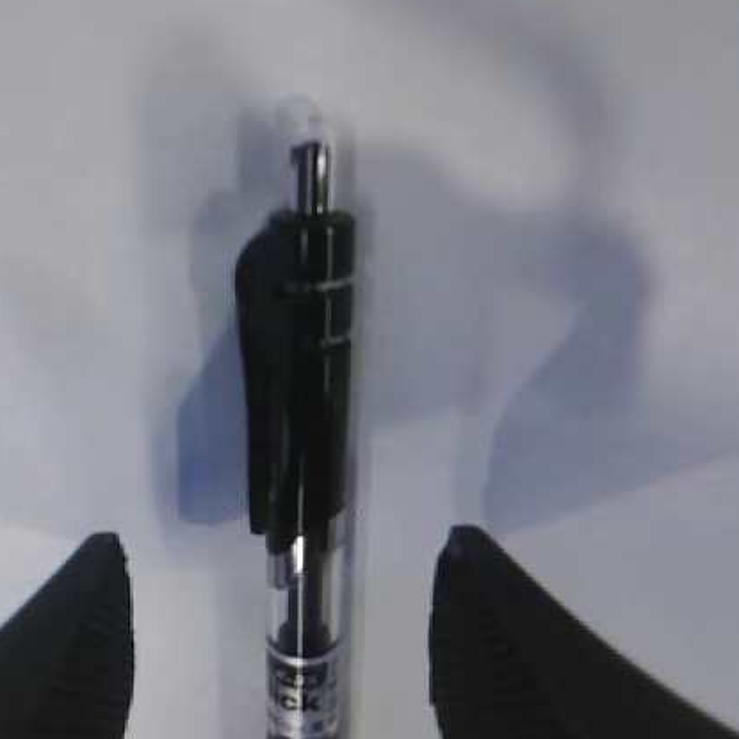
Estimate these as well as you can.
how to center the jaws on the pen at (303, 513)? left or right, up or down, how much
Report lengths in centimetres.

right: 0.4 cm / up: 0.4 cm

